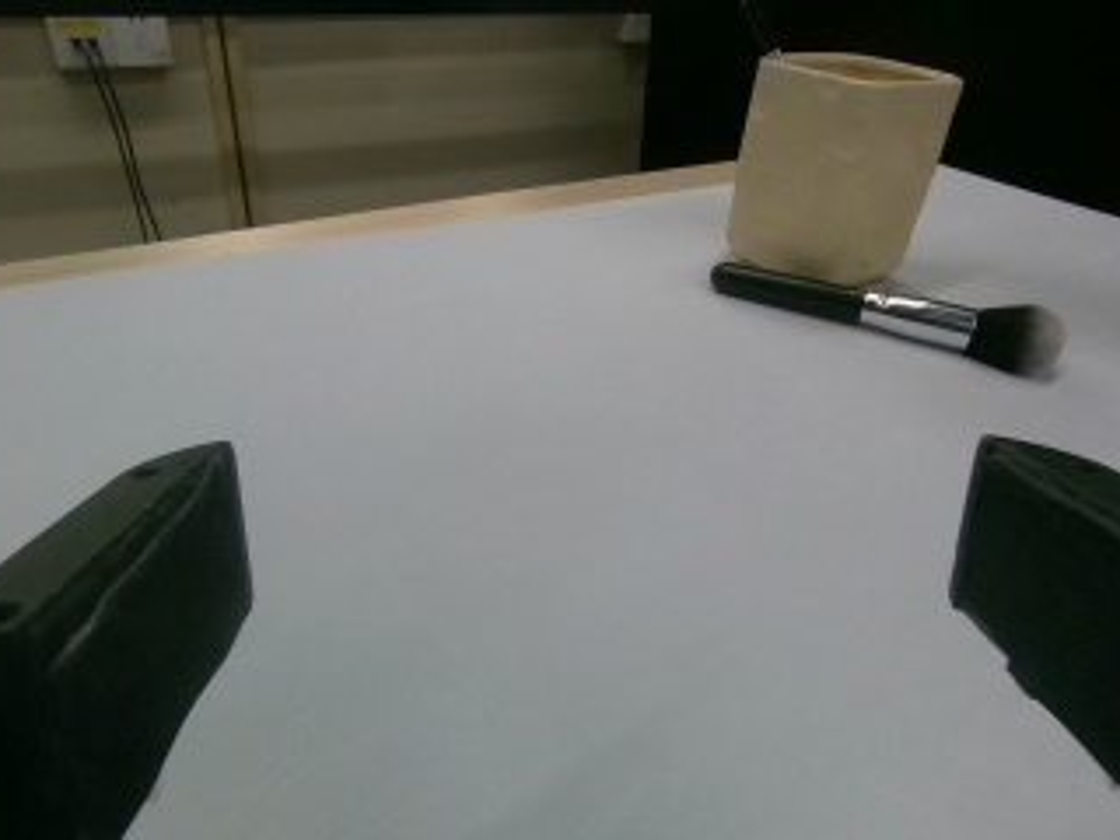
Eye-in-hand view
<question>Tell me the width of the beige cup in the real world. (Unit: metres) No need to be exact. Number only.</question>
<answer>0.09</answer>
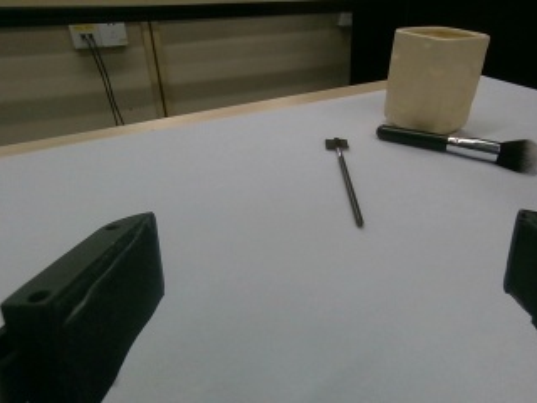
<question>Tell me the width of the cup in the real world. (Unit: metres) No need to be exact. Number only.</question>
<answer>0.10</answer>
